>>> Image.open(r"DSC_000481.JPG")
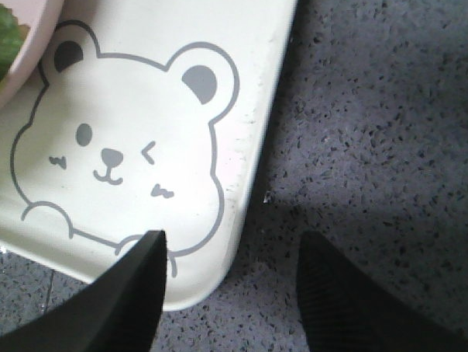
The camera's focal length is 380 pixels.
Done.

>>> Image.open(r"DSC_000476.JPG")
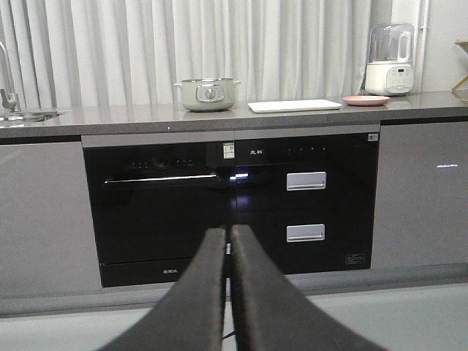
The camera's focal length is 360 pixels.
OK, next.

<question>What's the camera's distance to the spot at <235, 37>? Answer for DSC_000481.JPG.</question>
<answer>about 15.8 cm</answer>
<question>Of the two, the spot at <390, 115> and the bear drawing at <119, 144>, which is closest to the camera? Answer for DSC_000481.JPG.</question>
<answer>the spot at <390, 115></answer>
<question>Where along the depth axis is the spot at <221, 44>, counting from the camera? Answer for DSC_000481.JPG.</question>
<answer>about 16.0 cm</answer>
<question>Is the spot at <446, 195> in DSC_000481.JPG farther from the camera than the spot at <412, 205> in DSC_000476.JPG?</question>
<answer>no</answer>
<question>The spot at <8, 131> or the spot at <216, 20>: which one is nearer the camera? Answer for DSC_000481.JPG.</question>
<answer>the spot at <216, 20></answer>
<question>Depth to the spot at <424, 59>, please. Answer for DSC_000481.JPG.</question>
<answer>about 14.2 cm</answer>
